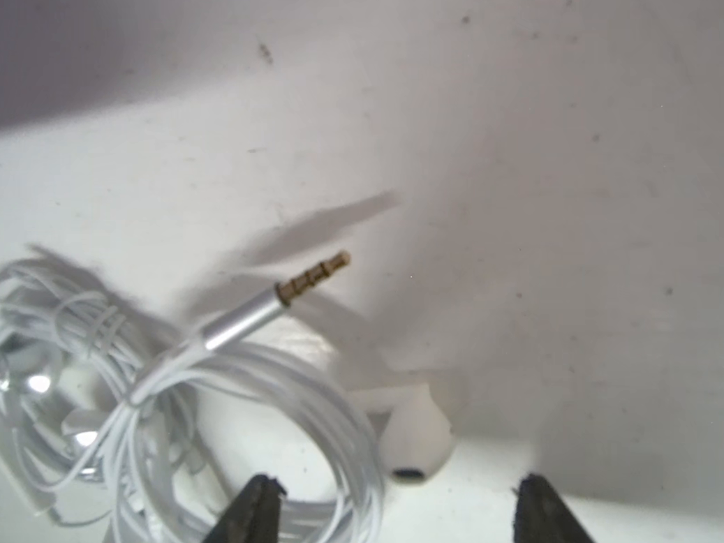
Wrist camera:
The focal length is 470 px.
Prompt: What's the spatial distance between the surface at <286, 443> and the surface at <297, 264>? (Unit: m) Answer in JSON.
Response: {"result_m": 0.04}

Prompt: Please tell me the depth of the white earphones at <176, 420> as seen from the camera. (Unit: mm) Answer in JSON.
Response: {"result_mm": 122}

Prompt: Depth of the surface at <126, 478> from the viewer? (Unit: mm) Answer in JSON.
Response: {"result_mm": 126}

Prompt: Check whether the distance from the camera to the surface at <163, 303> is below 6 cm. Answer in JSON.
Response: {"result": false}

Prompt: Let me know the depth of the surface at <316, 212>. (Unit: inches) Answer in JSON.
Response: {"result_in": 4}

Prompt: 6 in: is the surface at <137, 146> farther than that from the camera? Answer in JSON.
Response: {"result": false}

